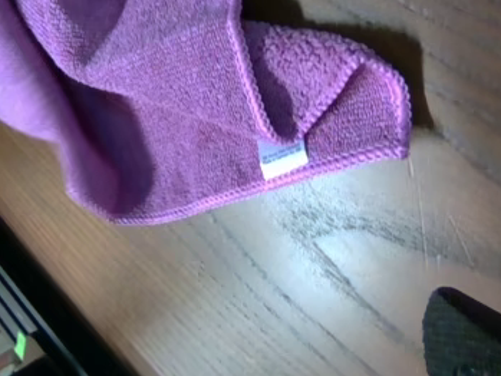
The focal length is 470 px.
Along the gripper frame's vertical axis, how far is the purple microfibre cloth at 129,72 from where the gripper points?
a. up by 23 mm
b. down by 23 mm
a. up by 23 mm
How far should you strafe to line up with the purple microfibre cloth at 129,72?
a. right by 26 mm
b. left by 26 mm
b. left by 26 mm
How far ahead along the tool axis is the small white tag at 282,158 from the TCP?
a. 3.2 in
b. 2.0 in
a. 3.2 in
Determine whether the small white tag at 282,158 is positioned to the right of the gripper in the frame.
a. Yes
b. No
a. Yes
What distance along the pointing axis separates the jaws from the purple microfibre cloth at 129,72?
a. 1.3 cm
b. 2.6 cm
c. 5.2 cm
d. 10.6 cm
d. 10.6 cm
